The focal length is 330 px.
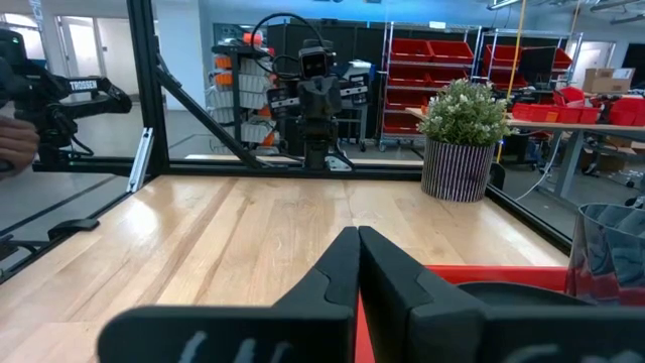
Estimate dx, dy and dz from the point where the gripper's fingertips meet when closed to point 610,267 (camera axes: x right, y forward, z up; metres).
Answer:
(0.256, 0.191, -0.061)

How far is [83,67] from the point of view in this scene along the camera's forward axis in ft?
14.38

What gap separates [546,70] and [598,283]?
13.151 ft

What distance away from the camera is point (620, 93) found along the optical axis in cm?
285.4

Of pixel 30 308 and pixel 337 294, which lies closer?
pixel 337 294

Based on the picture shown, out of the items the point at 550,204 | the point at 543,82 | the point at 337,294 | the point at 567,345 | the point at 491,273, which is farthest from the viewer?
the point at 543,82

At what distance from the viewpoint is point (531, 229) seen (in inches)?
21.49

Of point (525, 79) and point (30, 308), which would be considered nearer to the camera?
point (30, 308)

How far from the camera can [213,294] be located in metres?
0.36

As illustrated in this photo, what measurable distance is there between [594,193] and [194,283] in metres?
3.76

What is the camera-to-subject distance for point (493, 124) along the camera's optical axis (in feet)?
1.93

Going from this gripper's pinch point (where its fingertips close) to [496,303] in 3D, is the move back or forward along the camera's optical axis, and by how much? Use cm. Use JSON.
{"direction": "forward", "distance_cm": 22.1}

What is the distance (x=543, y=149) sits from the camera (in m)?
3.55

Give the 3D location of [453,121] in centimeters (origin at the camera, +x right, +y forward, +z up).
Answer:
(23.8, 59.8, 11.2)

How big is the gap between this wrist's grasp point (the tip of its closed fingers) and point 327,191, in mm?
579

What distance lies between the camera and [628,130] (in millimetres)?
2307

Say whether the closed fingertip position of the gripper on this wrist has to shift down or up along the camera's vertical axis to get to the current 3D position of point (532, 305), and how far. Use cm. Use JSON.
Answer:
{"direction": "down", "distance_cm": 10.5}

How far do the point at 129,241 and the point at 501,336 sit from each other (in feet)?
1.72

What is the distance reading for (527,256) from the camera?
0.46m

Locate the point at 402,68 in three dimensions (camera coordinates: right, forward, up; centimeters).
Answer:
(103.2, 425.6, 150.0)

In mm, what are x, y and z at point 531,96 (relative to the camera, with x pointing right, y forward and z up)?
(2105, 3269, 873)

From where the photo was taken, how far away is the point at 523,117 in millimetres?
2488

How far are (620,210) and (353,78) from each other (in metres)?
0.41

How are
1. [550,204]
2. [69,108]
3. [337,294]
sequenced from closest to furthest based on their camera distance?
1. [337,294]
2. [69,108]
3. [550,204]

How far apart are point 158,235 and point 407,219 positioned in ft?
1.32

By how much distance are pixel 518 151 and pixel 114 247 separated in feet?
13.63

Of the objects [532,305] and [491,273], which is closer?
[532,305]
